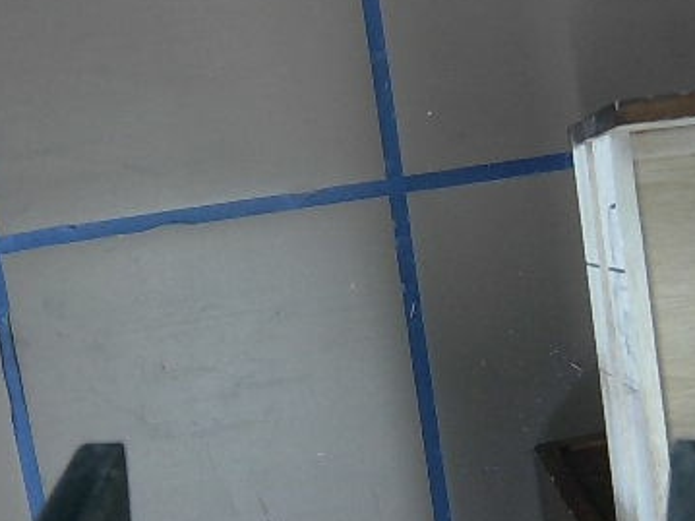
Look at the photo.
Query: What's the z-distance of point (508, 173) from the camera? Answer in m. A rough figure will do.
Result: It's about 0.52 metres away.
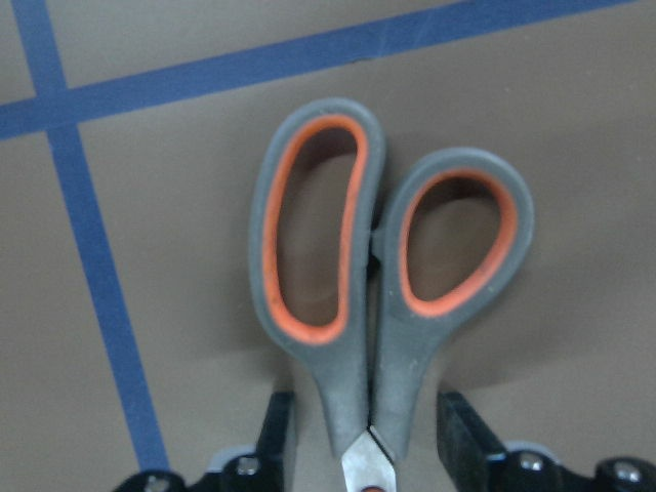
Query: What's the z-distance of point (415, 155) from the camera? Answer in m. A rough figure will do.
Result: It's about 0.14 metres away.
